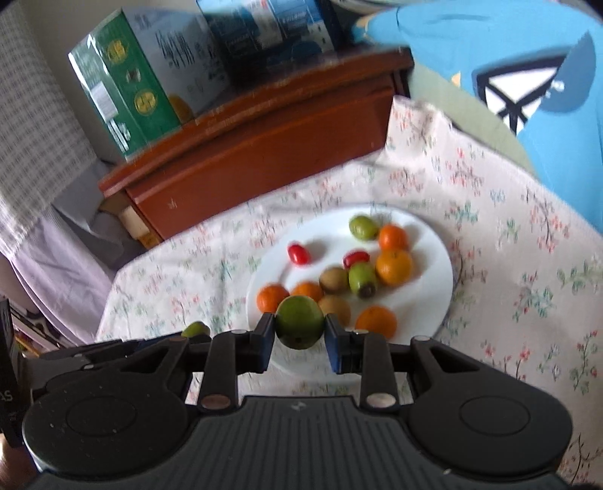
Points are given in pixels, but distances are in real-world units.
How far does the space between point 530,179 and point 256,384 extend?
0.970 feet

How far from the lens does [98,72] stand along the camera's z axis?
243 mm

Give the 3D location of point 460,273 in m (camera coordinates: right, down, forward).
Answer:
(0.155, 0.019, 0.235)

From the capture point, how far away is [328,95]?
0.33 metres

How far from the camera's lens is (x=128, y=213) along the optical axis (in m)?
0.55

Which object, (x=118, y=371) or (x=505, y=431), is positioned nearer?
(x=505, y=431)

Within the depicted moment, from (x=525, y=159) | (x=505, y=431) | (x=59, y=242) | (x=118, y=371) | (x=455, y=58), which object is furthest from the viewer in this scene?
(x=59, y=242)

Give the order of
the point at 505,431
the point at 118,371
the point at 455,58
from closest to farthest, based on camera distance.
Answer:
the point at 505,431 < the point at 118,371 < the point at 455,58

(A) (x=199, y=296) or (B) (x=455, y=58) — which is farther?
(A) (x=199, y=296)

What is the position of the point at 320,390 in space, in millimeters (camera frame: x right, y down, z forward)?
(19, 113, 211)

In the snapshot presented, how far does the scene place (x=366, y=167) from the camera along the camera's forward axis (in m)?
0.38

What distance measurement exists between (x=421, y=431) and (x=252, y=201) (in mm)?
411

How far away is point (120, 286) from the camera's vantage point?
43.8cm

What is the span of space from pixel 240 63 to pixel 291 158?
0.31 metres

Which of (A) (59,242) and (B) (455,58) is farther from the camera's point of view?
(A) (59,242)

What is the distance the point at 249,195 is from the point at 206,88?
214 millimetres

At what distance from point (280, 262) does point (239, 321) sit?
0.264ft

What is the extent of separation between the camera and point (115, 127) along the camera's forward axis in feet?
1.00

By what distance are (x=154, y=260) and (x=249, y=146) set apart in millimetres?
258

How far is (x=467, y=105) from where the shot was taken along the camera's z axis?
0.700 ft

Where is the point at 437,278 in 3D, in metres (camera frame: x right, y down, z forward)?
(0.126, 0.022, 0.229)

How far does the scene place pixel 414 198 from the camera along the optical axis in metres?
0.32

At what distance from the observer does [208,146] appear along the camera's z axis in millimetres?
354
